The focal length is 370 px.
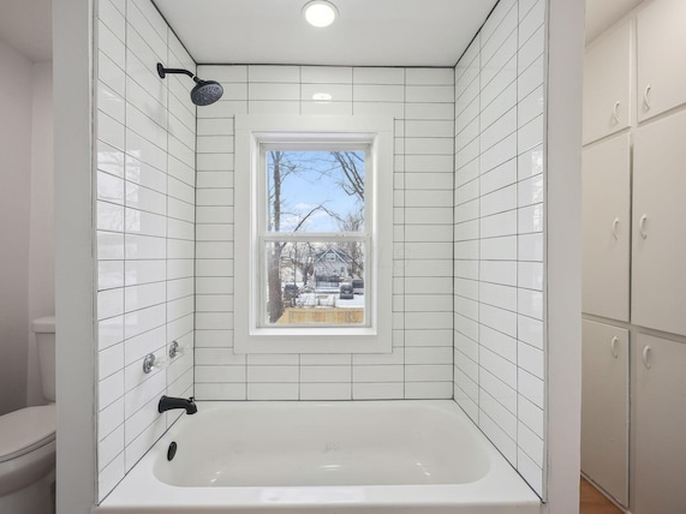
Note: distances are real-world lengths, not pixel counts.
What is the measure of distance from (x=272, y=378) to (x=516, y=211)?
144cm

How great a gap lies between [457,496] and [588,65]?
2.32 metres

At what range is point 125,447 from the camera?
130 centimetres

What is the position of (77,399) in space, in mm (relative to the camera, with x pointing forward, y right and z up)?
(1117, -818, -438)

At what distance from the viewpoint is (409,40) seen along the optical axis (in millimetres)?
1768

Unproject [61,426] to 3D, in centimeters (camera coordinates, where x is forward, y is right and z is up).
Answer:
(112, -87, -52)

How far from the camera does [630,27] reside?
6.09 ft

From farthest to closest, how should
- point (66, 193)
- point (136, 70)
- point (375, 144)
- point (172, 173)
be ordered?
point (375, 144)
point (172, 173)
point (136, 70)
point (66, 193)

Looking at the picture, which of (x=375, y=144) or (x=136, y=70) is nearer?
(x=136, y=70)

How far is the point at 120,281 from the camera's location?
125 cm

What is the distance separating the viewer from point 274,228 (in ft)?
7.00

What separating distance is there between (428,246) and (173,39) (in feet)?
5.27

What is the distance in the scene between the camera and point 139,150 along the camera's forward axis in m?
1.39

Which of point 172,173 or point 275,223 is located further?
point 275,223

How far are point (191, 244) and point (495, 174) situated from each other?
150 centimetres

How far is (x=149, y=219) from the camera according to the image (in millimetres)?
1450

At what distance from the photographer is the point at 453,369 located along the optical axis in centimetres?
205

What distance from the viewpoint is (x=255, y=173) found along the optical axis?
6.70 ft

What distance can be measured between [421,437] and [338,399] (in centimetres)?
47

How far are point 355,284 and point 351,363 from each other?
1.46ft

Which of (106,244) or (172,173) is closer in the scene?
(106,244)

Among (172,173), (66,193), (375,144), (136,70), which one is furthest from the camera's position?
(375,144)

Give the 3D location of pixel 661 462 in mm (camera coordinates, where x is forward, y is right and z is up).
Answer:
(1721, 1448, -938)
